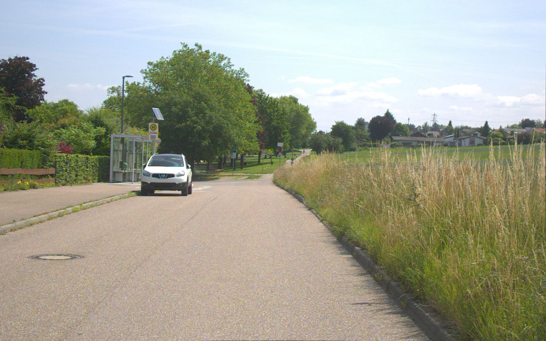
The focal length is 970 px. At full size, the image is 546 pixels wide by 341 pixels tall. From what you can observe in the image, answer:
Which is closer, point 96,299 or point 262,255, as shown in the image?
point 96,299

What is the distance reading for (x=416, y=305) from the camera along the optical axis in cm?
928

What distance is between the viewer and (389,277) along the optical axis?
1118 cm

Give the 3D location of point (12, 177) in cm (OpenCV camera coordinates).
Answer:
(-841, 34, 3170)

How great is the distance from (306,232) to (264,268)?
6.24 metres

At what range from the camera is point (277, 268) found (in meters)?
12.9

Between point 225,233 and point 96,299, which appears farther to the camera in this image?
point 225,233

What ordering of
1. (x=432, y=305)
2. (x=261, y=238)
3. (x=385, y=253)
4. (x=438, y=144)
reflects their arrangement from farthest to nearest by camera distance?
(x=261, y=238) → (x=438, y=144) → (x=385, y=253) → (x=432, y=305)

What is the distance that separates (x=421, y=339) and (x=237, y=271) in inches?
188

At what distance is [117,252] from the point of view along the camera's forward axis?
48.7 feet

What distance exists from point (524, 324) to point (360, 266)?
7.45 m

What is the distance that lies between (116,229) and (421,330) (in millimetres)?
11633

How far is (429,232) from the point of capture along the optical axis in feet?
31.6

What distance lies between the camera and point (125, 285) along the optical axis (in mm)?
11160

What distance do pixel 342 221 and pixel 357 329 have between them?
34.7ft

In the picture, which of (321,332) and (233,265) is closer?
(321,332)

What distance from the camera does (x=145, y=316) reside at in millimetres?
9083

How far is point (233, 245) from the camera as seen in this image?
16128 mm

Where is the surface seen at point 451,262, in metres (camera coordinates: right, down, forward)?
(1.61, 0.85, 8.71)

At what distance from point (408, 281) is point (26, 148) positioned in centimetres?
2608

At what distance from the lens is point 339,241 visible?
1716 centimetres

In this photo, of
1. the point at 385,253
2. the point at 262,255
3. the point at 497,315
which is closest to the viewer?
the point at 497,315

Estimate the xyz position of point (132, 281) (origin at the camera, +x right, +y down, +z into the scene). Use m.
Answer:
(-1.64, 1.34, 11.51)
